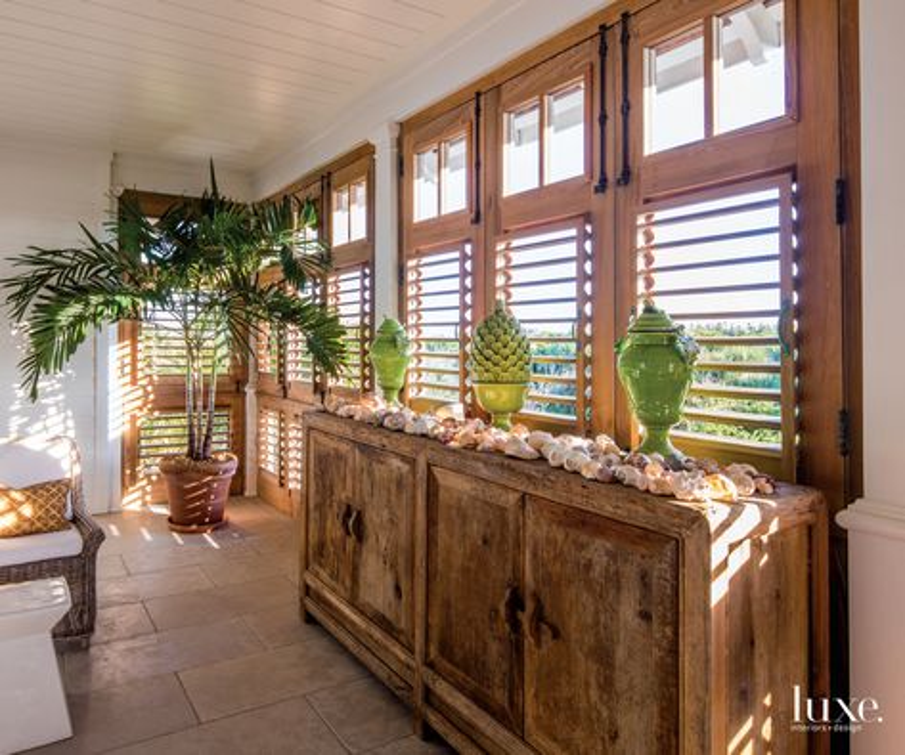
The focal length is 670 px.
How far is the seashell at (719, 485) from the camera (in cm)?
147.9
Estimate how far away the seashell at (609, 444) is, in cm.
189.2
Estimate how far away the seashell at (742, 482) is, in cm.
154.5
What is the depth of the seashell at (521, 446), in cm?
195.8
